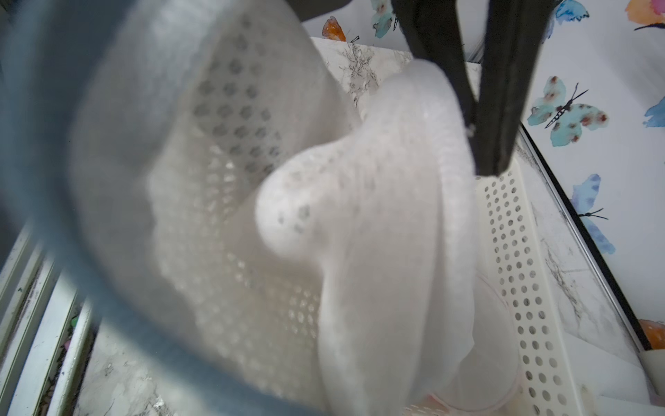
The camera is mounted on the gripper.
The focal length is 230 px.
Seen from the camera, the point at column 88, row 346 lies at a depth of 0.231 m.
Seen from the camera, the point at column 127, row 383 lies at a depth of 0.225 m.
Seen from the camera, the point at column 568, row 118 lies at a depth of 0.473 m.
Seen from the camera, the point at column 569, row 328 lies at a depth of 0.344 m.
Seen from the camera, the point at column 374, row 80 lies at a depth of 0.497 m.
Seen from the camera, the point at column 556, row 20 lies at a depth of 0.486 m.
